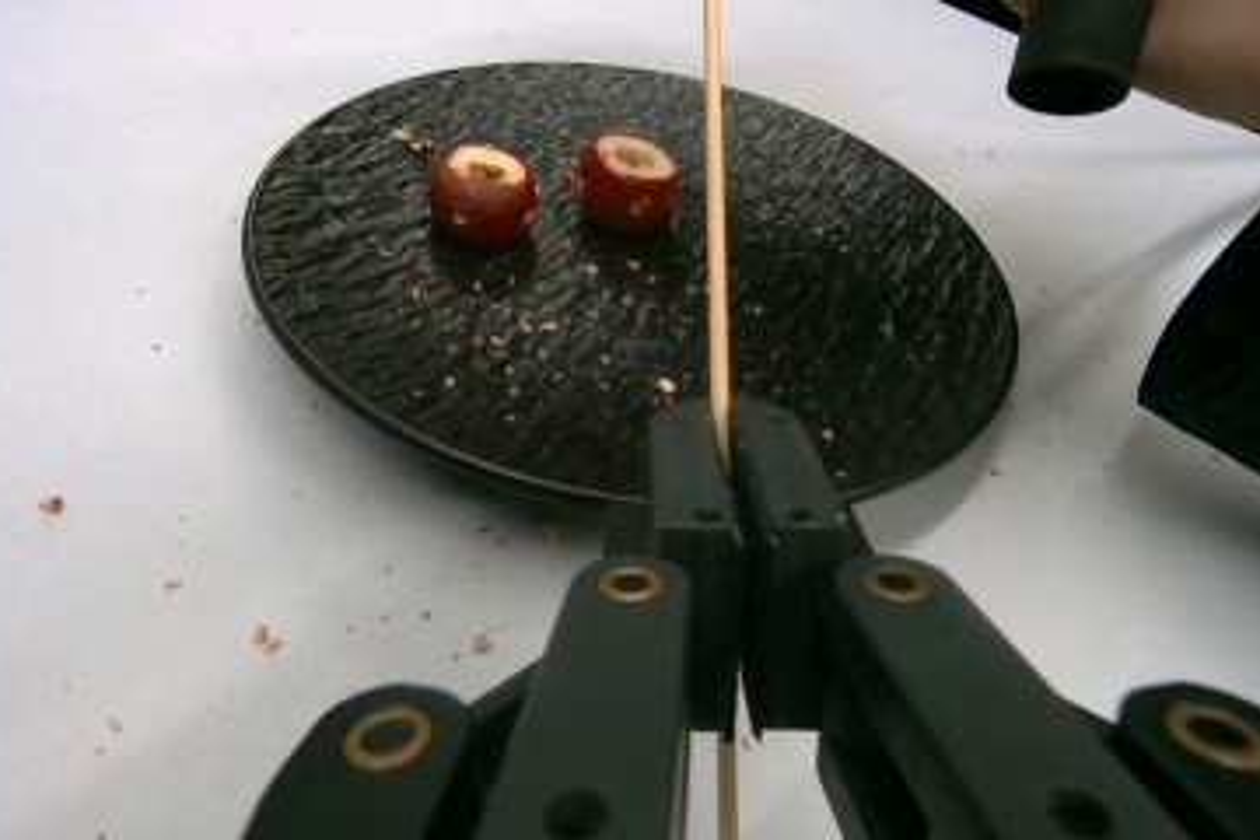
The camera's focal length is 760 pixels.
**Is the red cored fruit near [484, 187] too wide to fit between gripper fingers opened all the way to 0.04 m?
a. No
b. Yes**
a

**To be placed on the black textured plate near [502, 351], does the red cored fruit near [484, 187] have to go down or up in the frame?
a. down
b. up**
a

